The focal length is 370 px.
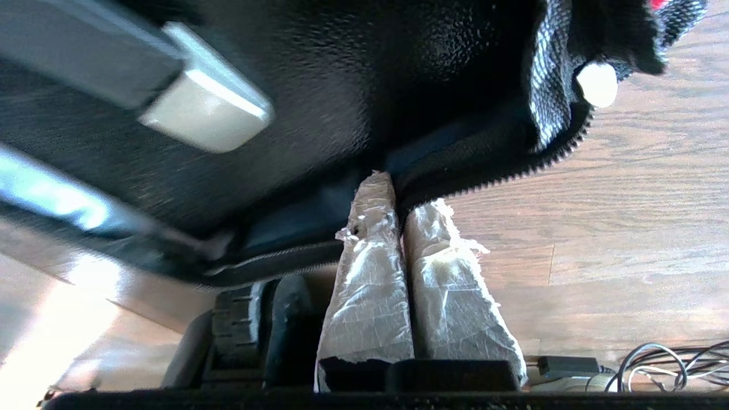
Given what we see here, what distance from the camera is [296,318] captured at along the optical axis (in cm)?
47.1

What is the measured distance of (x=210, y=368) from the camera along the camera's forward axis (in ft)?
1.33

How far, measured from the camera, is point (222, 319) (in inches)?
16.52

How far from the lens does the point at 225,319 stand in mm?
418

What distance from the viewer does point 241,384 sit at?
0.39 meters

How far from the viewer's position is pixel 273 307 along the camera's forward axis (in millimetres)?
435

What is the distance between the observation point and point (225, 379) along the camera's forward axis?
39.4cm

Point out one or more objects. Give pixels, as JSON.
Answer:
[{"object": "camouflage bag", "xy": [512, 154]}]

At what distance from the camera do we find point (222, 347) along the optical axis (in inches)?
16.18
